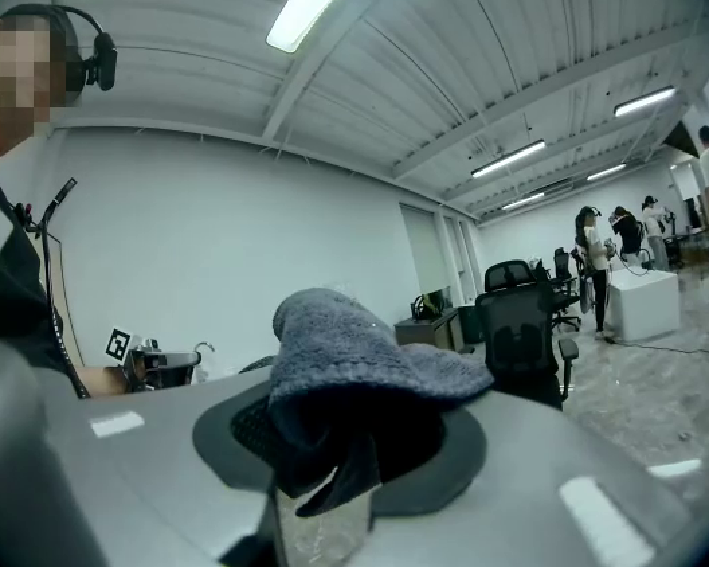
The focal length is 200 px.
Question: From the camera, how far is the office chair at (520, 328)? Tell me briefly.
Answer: Depth: 3.8 ft.

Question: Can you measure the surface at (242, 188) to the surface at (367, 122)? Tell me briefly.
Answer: Around 4.9 ft, point to point.

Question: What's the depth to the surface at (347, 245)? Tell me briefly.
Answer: It's 7.3 ft away.

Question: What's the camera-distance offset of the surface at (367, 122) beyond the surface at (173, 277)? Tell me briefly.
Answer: Around 2.2 ft deeper.

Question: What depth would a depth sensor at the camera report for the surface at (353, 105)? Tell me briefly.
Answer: About 5.1 ft from the camera.

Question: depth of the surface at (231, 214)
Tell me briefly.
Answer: Maybe 4.9 ft.

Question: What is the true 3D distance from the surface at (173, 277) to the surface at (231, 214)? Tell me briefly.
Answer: Best guess: 2.3 ft.

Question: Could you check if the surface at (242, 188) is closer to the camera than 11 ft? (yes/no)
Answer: yes

